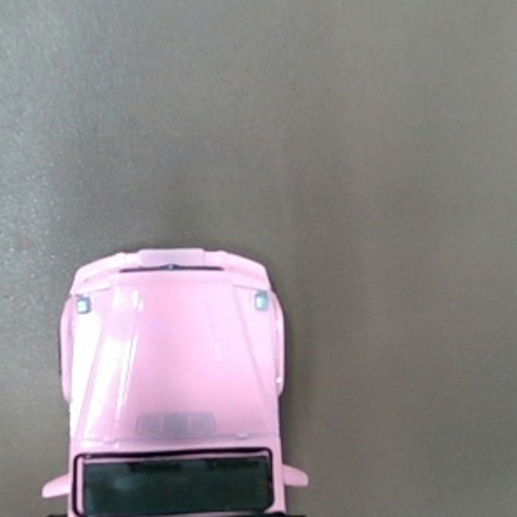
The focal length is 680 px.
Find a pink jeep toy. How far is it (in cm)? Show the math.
Location: (172, 330)
Endpoints: (162, 251), (177, 516)
Size in the image = sqrt((177 - 162)**2 + (516 - 251)**2) = 265 px
Physical size ~ 5.7 cm
Distance from the camera = focal length * physical size / size in the image = 680 * 5.7 / 265 = 14.6 cm
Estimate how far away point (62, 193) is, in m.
0.165
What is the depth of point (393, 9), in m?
0.165
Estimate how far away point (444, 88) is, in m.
0.168
